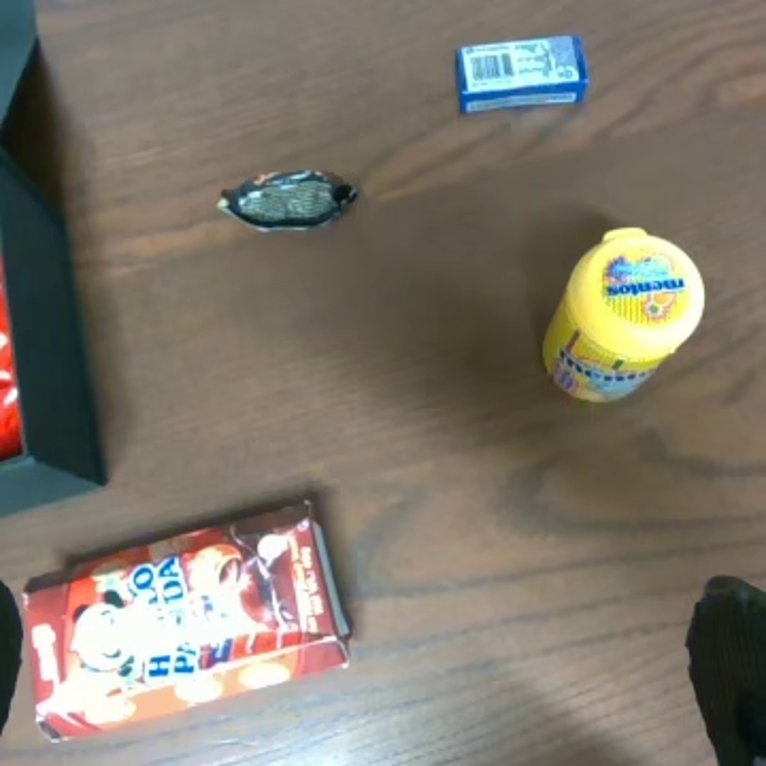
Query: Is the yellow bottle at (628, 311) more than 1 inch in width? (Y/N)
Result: Y
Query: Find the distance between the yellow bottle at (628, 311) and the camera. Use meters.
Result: approximately 0.292 meters
